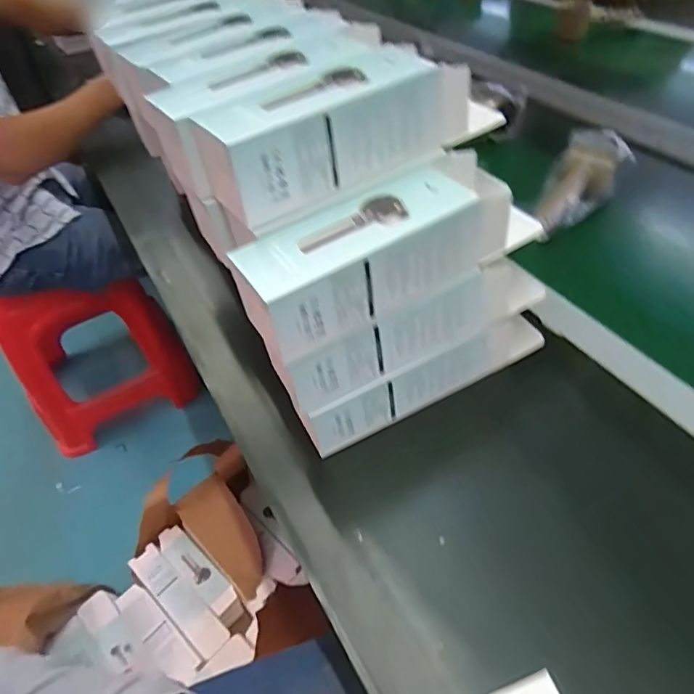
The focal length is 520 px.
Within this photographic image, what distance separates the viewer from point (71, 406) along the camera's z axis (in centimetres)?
125.5

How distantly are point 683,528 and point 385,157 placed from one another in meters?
0.365

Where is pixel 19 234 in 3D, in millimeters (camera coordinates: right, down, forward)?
(-602, -207, 955)

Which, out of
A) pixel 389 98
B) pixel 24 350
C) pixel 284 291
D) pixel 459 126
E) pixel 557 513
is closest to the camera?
pixel 284 291

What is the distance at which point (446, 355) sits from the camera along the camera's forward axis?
0.419 m

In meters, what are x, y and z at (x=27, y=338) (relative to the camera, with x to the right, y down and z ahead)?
(-0.699, -0.018, 1.135)

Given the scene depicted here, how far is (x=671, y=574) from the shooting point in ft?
1.310

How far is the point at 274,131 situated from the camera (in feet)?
1.001

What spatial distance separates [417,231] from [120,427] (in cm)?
121.3

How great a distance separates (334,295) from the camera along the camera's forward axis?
1.048ft

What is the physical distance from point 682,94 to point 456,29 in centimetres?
64.5

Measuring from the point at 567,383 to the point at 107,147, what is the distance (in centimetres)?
80.3

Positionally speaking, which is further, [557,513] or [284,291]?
[557,513]

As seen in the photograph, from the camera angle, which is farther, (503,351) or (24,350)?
(24,350)

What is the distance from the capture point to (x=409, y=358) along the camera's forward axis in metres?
0.401

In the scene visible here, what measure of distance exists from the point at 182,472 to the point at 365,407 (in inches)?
34.84

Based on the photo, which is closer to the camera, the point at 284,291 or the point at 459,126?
the point at 284,291

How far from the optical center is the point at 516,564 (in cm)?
43.4

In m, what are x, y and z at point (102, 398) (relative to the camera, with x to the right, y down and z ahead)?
(-0.602, 0.126, 1.278)

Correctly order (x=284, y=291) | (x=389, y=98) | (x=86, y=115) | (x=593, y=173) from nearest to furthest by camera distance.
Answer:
(x=284, y=291)
(x=389, y=98)
(x=593, y=173)
(x=86, y=115)

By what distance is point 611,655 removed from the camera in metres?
0.393

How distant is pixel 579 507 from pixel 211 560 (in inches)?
33.22

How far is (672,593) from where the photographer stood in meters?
0.395
